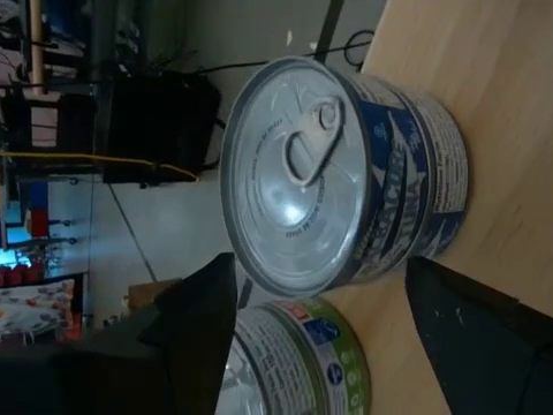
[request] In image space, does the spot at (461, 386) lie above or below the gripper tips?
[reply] below
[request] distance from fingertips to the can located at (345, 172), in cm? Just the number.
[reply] 3.1
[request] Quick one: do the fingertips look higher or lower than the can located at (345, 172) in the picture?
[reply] lower
